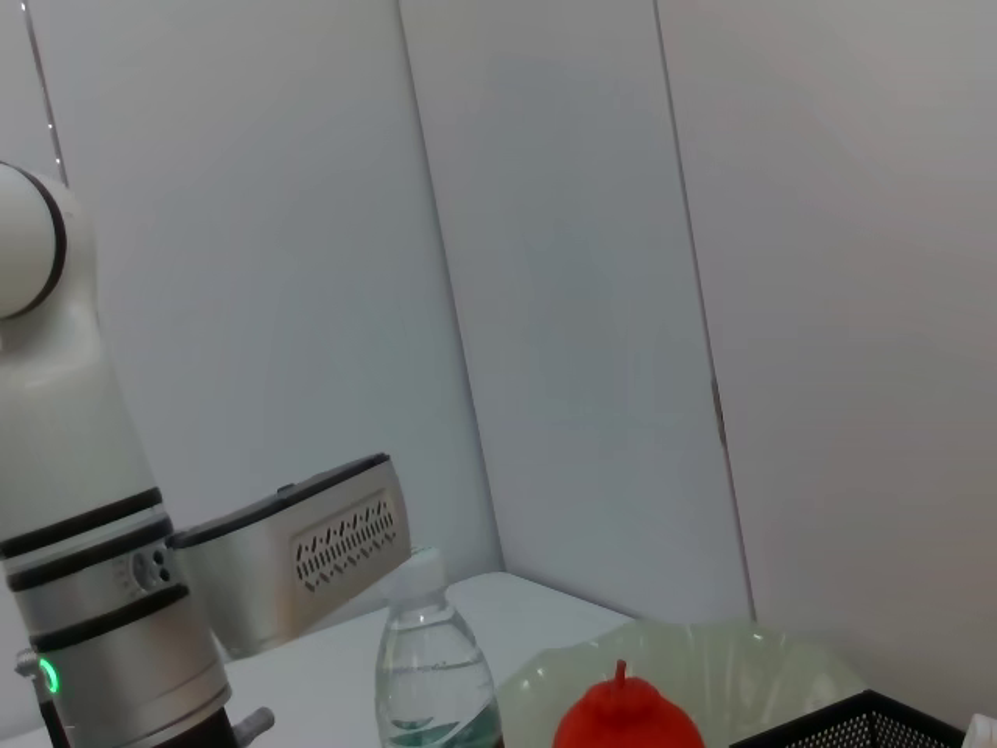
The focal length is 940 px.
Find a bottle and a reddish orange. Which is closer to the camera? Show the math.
Bottle: at (436, 672), depth ~ 45.3 cm
Reddish orange: at (625, 719), depth ~ 50.9 cm
Depths: 45.3 < 50.9
Closer to the camera: bottle
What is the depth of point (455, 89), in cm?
89.3
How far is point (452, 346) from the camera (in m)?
1.008
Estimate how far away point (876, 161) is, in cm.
50.7
